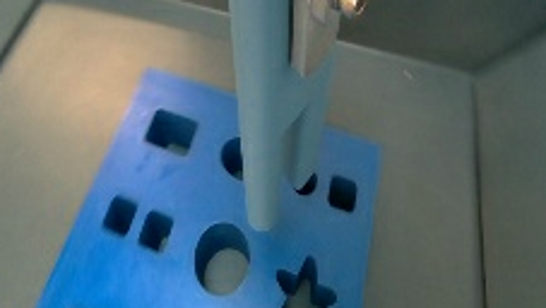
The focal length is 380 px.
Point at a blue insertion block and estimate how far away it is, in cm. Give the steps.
Location: (162, 294)
Opposite edges: (68, 240), (364, 276)
Size in pixels = sqrt((364 - 68)^2 + (276 - 240)^2) = 298 px
True size: about 23.0 cm
Depth = focal length * true size / size in pixels = 380 * 23.0 / 298 = 29.3 cm
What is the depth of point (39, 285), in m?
0.328
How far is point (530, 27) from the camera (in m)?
0.373
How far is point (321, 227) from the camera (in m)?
0.299
